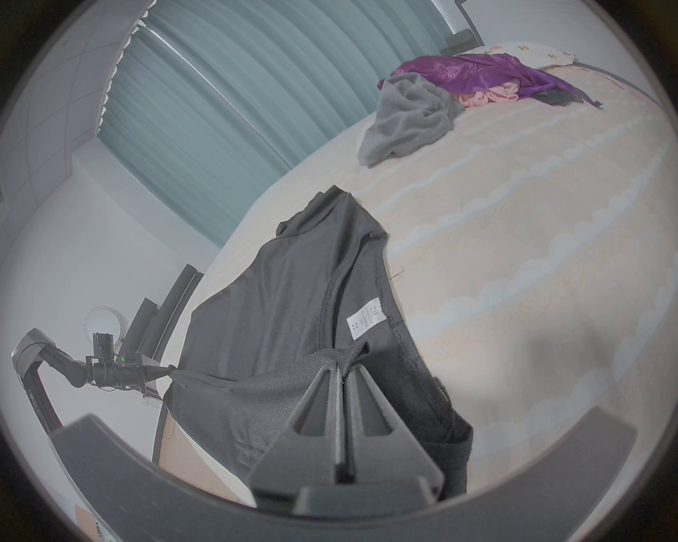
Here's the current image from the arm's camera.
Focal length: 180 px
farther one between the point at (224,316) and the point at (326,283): point at (224,316)
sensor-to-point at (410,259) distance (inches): 6
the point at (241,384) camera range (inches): 6
